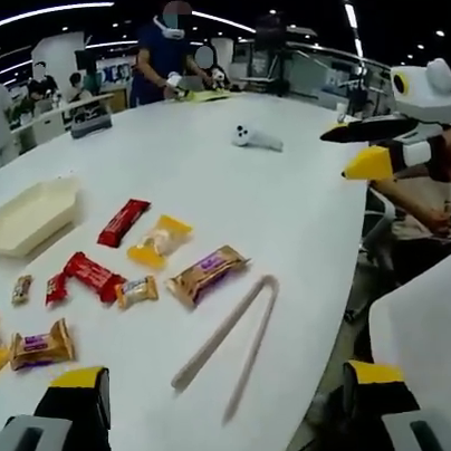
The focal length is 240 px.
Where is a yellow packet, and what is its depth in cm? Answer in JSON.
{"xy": [162, 240], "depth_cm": 26.3}
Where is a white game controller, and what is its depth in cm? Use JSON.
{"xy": [246, 136], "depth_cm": 52.4}
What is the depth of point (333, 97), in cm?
374.0
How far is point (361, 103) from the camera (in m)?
3.51
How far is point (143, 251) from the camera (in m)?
0.26
